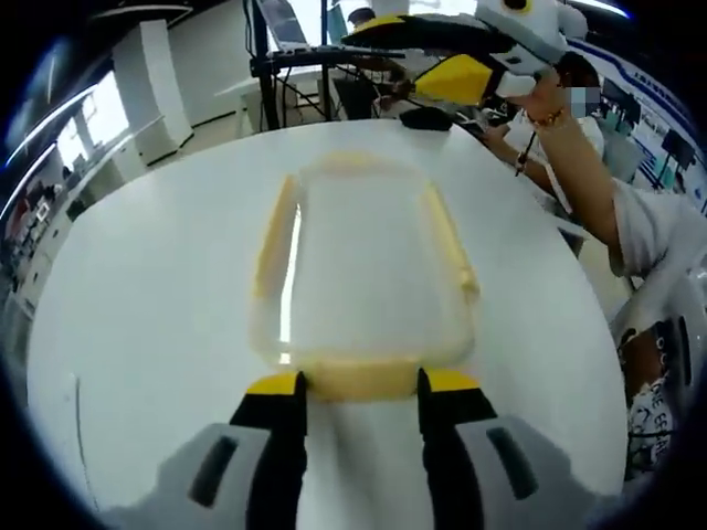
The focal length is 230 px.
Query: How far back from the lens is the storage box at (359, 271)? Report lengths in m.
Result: Approx. 0.166 metres
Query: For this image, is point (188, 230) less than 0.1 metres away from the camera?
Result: No
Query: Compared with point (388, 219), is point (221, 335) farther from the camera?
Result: No
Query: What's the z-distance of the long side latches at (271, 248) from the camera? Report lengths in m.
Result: Approx. 0.178 metres
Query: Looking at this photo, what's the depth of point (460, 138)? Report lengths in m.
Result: Approx. 0.321 metres
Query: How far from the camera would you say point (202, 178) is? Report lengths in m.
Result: Approx. 0.272 metres
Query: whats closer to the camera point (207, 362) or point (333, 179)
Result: Point (207, 362)
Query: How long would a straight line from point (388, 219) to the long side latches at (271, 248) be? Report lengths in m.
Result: Approx. 0.101 metres
